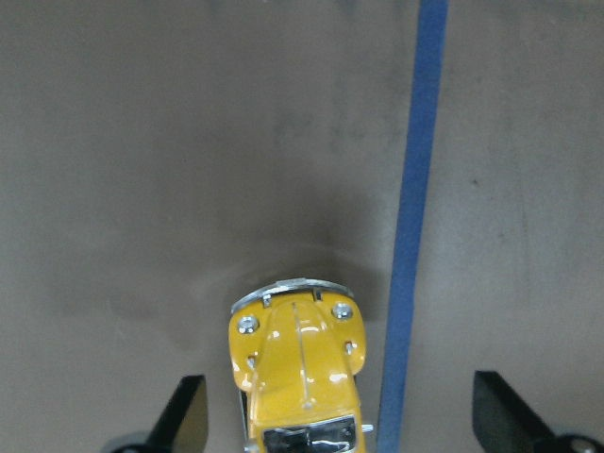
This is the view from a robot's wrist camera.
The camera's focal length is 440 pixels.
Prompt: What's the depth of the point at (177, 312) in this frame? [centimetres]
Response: 16.2 cm.

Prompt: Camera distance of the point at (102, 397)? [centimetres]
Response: 16.7 cm.

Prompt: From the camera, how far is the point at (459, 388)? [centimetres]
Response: 19.3 cm.

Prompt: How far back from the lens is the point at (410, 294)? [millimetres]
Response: 176 mm.

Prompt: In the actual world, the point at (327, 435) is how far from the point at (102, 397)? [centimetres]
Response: 8.9 cm.

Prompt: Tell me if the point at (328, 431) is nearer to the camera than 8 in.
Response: Yes.

